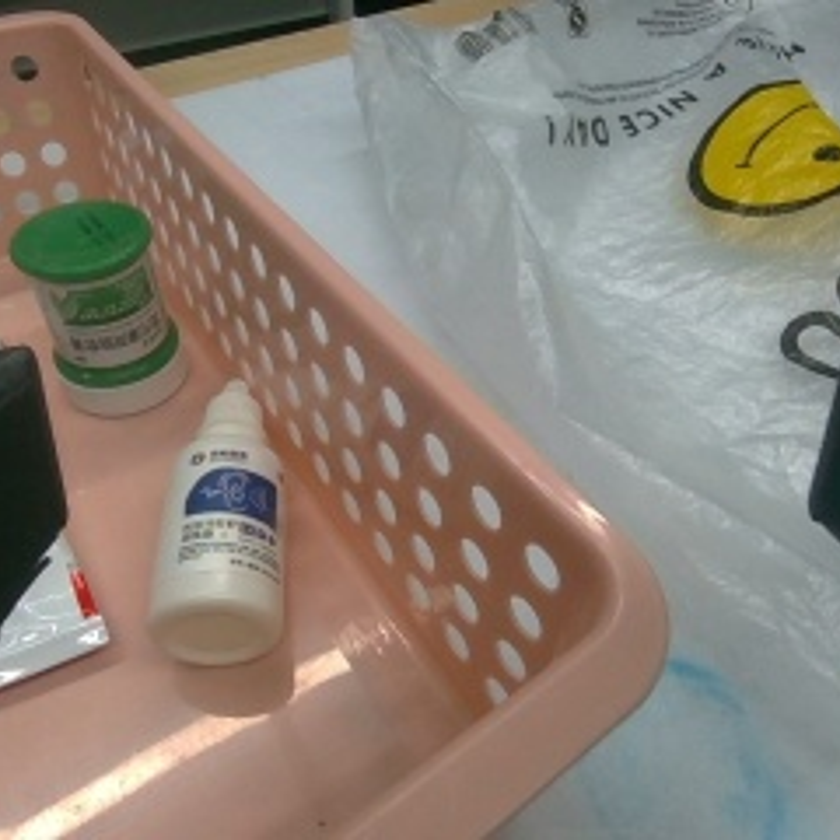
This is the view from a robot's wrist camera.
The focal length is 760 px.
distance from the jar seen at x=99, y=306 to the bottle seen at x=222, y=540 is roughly 0.084 meters
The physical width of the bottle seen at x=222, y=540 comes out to 0.028 meters.
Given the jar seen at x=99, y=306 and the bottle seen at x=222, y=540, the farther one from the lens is the jar.
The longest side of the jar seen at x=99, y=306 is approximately 0.065 meters.
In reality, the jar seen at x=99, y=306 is 0.033 meters wide.
